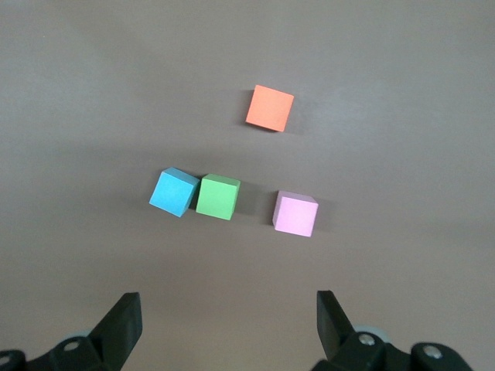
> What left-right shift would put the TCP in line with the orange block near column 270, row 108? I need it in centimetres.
My estimate is 4.7 centimetres to the right.
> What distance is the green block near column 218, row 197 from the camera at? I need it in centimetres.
That's 49.9 centimetres.
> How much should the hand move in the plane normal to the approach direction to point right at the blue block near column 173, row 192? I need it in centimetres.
It needs 11.2 centimetres to the left and 1.2 centimetres up.
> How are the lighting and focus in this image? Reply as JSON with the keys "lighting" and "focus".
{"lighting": "soft, with gentle shadows beside the blocks", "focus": "the blocks look clear"}
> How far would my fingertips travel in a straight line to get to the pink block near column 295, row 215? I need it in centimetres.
Distance is 35.1 centimetres.
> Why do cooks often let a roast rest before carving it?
Resting helps the meat hold on to its juices when it is cut.
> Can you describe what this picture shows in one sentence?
Four coloured blocks, orange, blue, green and pink, sit on a plain greyish-brown surface, with two black gripper fingers at the bottom edge.
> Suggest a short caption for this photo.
Colourful blocks before a robot gripper
